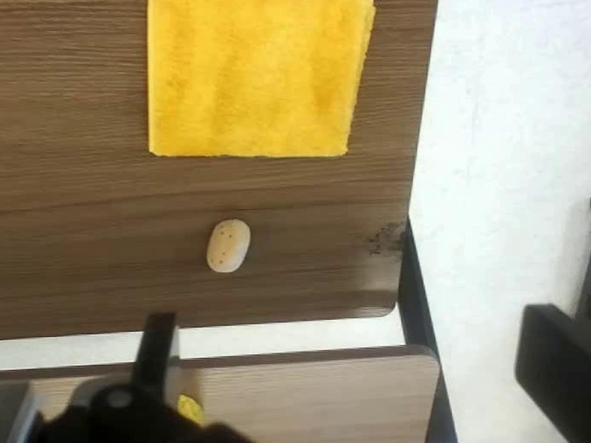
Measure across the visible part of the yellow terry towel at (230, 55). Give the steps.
Actual span ≈ 18.6 cm
Endpoints: (148, 55), (364, 55)
Span in the image = 364 − 148 = 216 px
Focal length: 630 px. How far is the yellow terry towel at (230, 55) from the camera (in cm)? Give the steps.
Depth = focal length × actual span / span in the image = 630 × 18.6 / 216 = 54.2 cm
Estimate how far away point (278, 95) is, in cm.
56.3
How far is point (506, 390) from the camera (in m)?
1.754
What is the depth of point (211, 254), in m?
0.638
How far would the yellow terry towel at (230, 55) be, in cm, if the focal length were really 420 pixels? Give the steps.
Depth = focal length × actual span / span in the image = 420 × 18.6 / 216 = 36.2 cm
